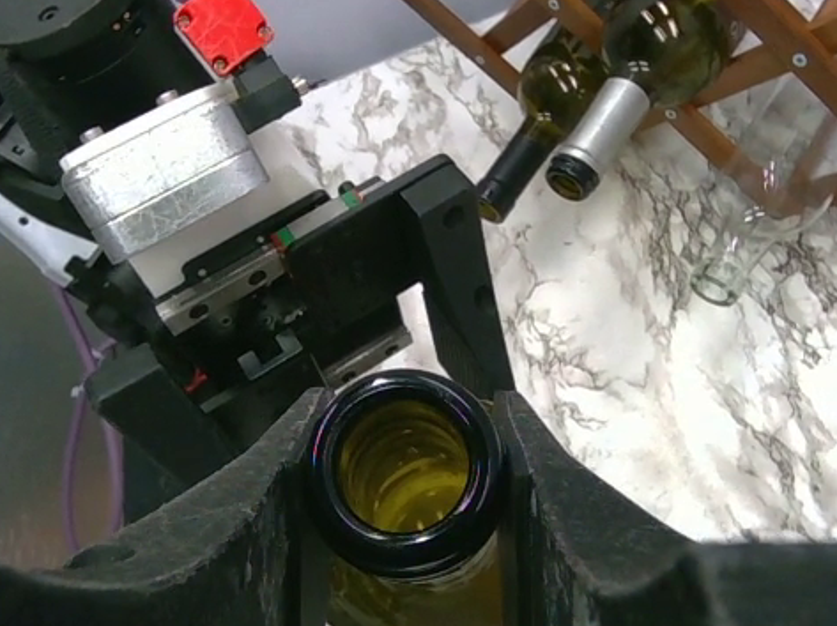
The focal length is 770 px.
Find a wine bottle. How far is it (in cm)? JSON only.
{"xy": [404, 471], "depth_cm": 12.7}
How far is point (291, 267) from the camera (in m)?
0.232
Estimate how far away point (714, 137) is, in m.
0.501
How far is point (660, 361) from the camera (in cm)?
50.7
